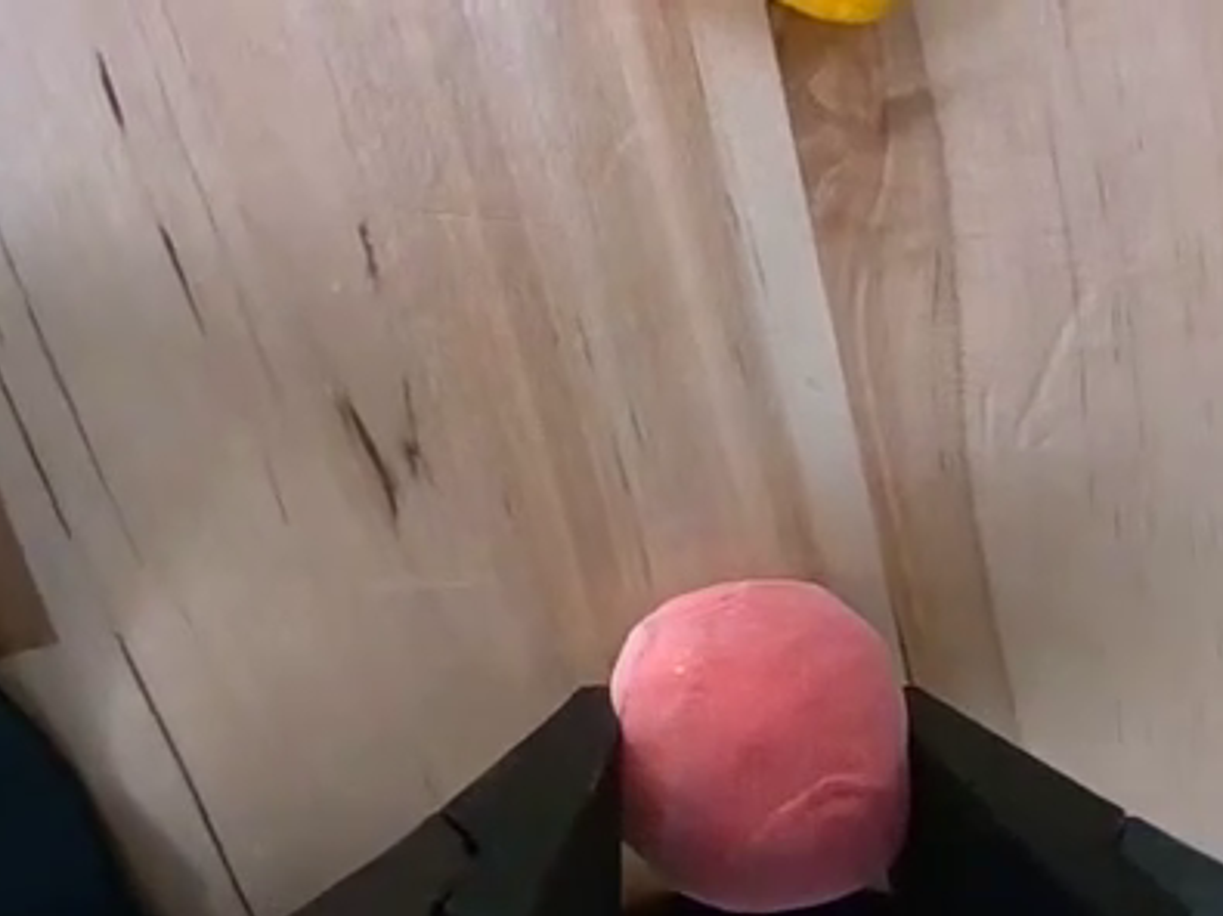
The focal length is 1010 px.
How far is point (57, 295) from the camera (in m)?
0.099
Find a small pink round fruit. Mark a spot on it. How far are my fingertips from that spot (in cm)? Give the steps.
Where the fingertips would meet: pixel (768, 740), depth ~ 11.0 cm
Small pink round fruit: pixel (760, 744), depth ~ 9.3 cm
Forward = object depth - fingertip depth = 9.3 - 11.0 = -1.7 cm
Right of the fingertips ~ -0.2 cm
Down from the fingertips ~ -0.2 cm
Straight-line distance = sqrt(forward**2 + right**2 + down**2) = sqrt((-1.7)**2 + (-0.2)**2 + (-0.2)**2) = 1.7 cm
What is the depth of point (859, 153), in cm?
10.6
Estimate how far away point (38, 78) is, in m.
0.095
